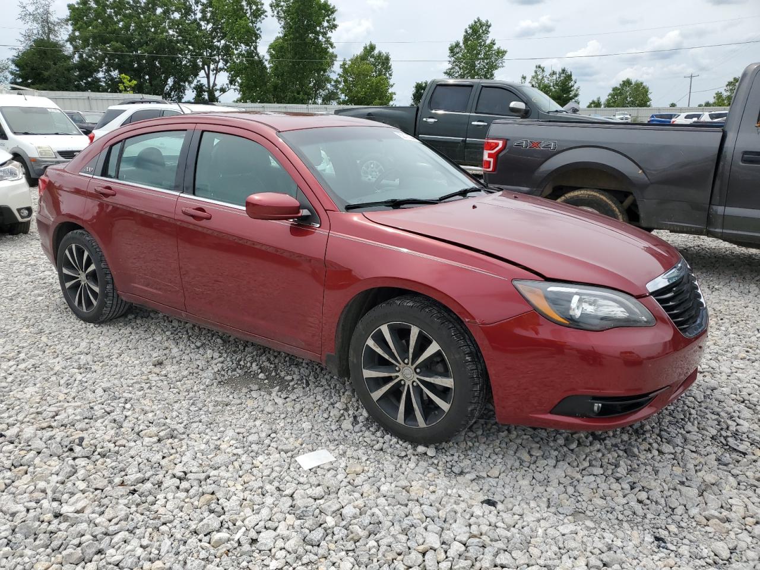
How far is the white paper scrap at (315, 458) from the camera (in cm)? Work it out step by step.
Edges: (299, 464), (331, 453)
Actual size ≈ 17.5 cm
Size in pixels = sqrt((331 - 299)^2 + (464 - 453)^2) = 34 px
Focal length ≈ 610 px
Distance from the camera = focal length * actual size / size in pixels = 610 * 17.5 / 34 = 314.0 cm
